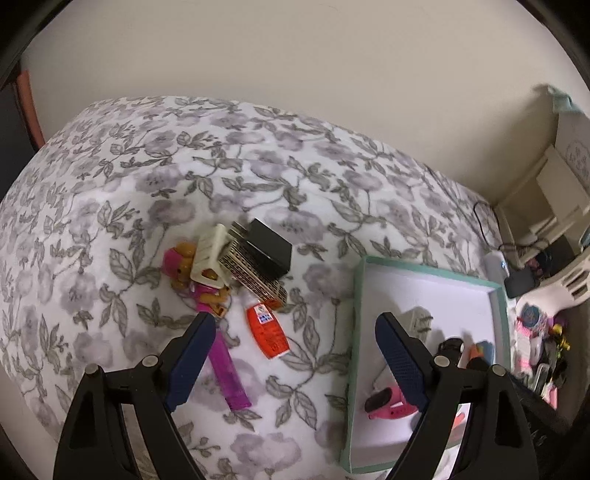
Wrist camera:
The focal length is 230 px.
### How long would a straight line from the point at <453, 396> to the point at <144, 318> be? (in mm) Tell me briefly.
Around 248mm, point to point.

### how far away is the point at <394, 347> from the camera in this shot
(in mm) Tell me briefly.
About 89mm.

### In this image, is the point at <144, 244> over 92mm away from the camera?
Yes.

